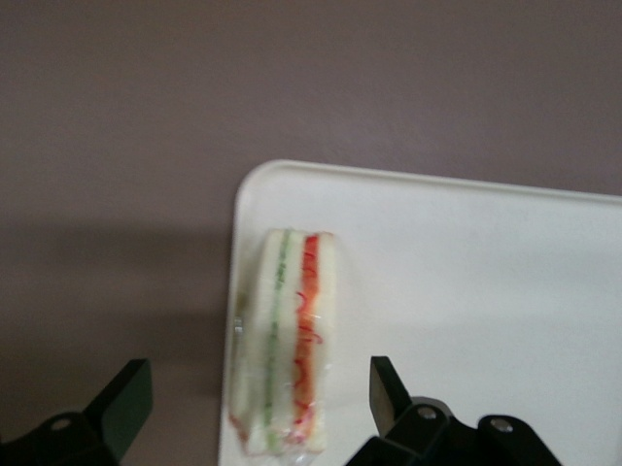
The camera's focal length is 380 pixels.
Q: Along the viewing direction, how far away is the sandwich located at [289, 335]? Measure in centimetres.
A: 19.8 cm
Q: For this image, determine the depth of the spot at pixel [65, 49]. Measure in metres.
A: 0.251 m
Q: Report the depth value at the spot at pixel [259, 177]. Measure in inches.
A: 10.8 in
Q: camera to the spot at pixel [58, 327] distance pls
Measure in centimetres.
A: 27.0 cm
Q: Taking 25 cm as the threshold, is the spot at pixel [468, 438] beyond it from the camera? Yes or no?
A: no
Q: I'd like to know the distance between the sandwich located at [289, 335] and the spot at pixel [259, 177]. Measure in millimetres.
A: 125 mm
